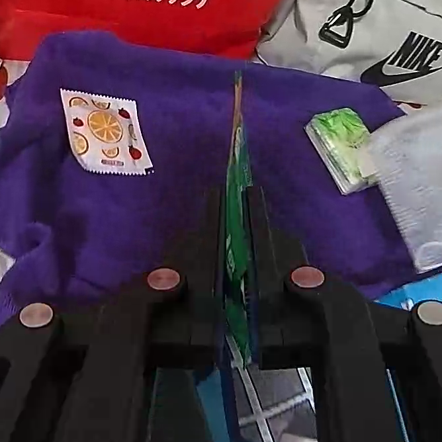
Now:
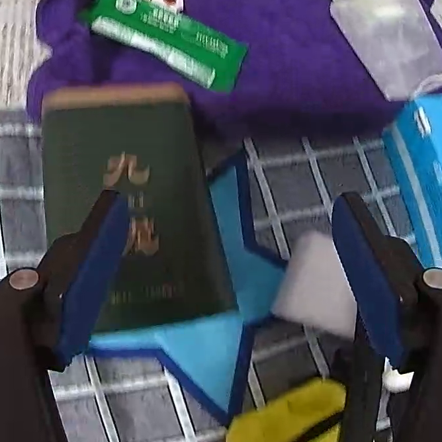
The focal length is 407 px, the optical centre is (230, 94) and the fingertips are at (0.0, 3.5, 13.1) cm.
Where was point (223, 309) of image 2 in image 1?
out of view
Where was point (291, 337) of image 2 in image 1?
out of view
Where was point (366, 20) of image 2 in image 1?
[351, 182]
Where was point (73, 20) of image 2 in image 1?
[31, 211]
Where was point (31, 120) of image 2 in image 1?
out of view
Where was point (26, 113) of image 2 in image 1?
out of view
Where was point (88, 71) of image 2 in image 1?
[54, 284]
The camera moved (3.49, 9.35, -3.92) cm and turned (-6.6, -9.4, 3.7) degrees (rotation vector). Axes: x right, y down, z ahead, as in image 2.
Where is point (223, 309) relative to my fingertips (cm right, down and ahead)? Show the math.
In image 1: out of view, so can't triangulate
Estimated depth ≈ 15.7 cm
Right of the camera ≈ -0.3 cm
Down from the camera ≈ 9.2 cm
Offset = (right, down, depth) - fingertips = (-0.3, 9.2, 15.7) - (0.0, 3.5, 13.1) = (-0.3, 5.7, 2.6) cm
Would closing now pinch that exact spot? no
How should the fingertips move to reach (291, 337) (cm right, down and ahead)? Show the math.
In image 1: out of view, so can't triangulate
Estimated depth ≈ 20.6 cm
Right of the camera ≈ 3.6 cm
Down from the camera ≈ 14.2 cm
Offset = (right, down, depth) - fingertips = (3.6, 14.2, 20.6) - (0.0, 3.5, 13.1) = (3.6, 10.7, 7.5) cm
Would closing now pinch that exact spot? no
